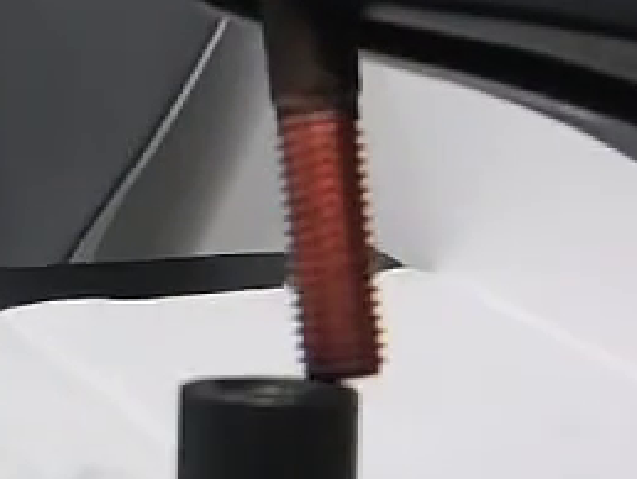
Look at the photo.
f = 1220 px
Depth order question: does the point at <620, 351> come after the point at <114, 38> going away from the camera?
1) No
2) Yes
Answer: 1
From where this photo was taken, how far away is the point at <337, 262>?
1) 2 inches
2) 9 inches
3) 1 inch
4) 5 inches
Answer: 4
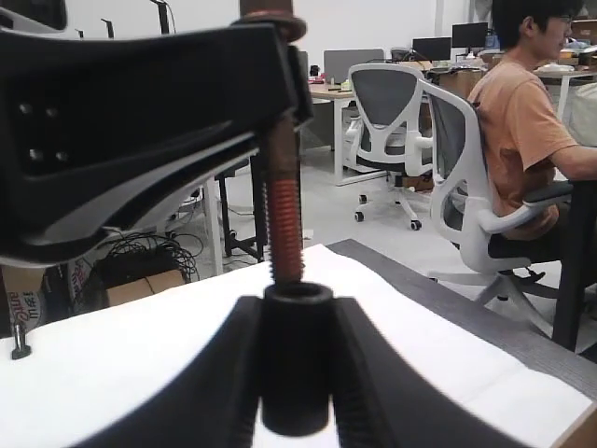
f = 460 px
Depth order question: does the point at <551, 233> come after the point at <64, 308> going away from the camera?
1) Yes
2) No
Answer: 2
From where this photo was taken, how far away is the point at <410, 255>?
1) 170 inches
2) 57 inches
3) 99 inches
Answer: 3
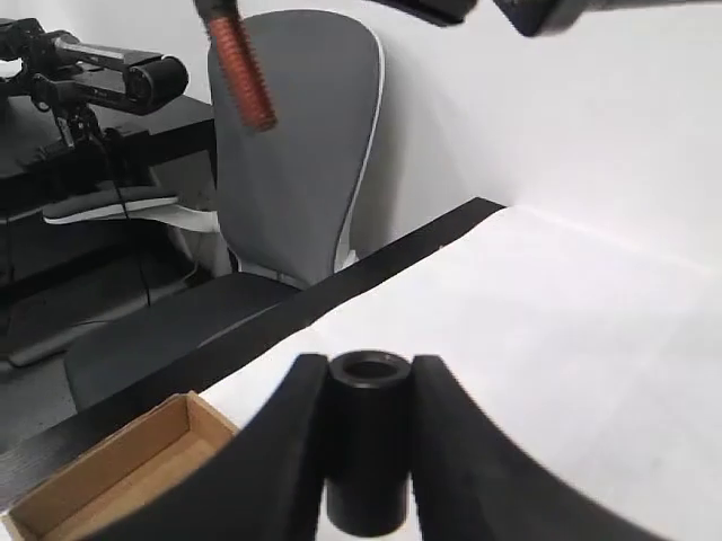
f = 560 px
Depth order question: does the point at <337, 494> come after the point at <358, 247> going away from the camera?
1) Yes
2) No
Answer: 2
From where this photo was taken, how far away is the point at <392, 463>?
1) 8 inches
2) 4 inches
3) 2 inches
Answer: 2
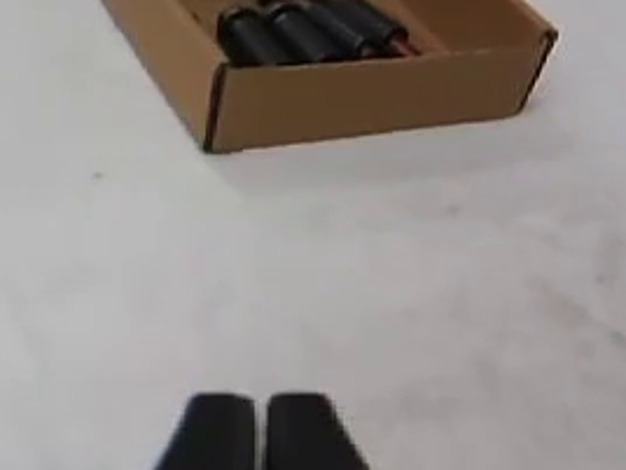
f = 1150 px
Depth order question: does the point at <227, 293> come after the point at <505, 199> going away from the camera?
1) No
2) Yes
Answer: 1
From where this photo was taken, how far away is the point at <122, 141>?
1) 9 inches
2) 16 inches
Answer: 2
